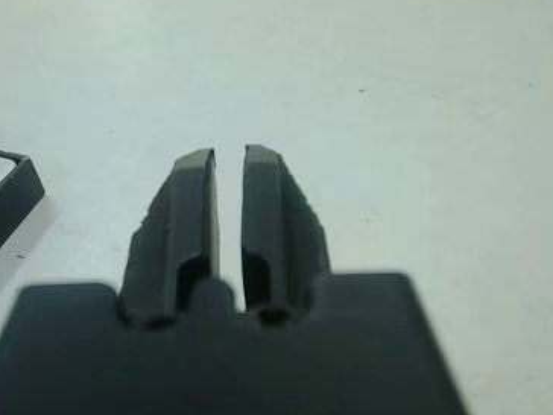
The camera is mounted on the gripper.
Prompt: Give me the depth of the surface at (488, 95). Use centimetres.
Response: approximately 25.6 cm

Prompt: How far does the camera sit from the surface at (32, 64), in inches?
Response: approximately 10.6 in

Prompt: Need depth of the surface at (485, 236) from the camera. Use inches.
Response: approximately 7.3 in

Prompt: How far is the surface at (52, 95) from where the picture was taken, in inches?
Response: approximately 9.7 in

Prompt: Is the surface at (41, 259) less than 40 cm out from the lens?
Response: yes

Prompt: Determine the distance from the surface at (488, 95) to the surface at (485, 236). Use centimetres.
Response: approximately 10.7 cm

